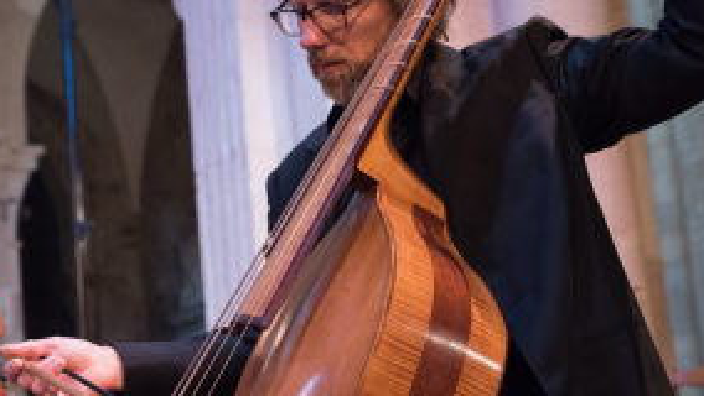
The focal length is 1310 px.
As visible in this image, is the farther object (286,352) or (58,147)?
(58,147)

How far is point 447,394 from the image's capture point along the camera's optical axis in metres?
1.59

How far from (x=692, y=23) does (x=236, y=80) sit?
2852mm

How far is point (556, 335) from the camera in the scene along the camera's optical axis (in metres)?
1.76

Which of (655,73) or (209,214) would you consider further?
(209,214)

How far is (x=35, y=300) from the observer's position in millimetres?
16921

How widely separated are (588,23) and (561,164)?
2.27m

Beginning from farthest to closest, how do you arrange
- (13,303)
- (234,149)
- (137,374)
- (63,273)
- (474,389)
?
(63,273) → (13,303) → (234,149) → (137,374) → (474,389)

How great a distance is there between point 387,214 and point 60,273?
1586 centimetres

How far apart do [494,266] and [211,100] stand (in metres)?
2.92

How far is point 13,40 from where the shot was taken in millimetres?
12026

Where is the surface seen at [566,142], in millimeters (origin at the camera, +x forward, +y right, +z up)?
(1899, 302, 80)

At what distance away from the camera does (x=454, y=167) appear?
1.91 metres

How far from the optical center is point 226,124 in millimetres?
4562

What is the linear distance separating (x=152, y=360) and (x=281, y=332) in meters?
0.29

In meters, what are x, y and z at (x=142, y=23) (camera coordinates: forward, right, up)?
(16.11, -2.61, 2.18)

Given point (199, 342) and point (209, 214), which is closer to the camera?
point (199, 342)

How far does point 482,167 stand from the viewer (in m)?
1.91

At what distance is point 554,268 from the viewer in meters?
1.79

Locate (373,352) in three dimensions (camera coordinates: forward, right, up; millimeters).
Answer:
(1543, 23, -179)

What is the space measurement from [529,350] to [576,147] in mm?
318

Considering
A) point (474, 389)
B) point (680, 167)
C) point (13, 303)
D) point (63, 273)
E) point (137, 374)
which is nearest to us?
point (474, 389)

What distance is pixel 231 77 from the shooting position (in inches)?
179
